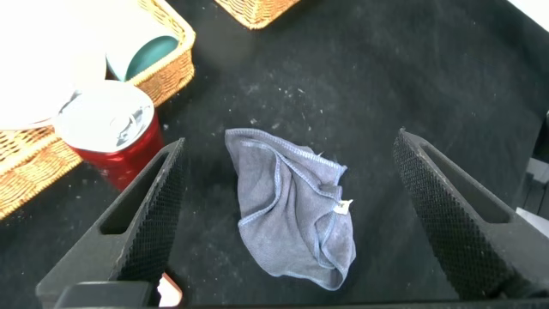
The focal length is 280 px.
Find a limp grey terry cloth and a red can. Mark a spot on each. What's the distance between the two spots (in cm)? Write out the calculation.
Limp grey terry cloth: at (296, 234), depth ≈ 29.1 cm
Red can: at (107, 125), depth ≈ 17.3 cm
Gap in the image plane ≈ 16.6 cm
Depth gap = 29.1 − 17.3 = 11.8 cm
Distance = √(gap in the image plane² + depth gap²) = √(16.6² + 11.8²) = 20.4 cm
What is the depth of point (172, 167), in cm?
10.1
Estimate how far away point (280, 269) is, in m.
0.289
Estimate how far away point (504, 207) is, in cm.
7.7
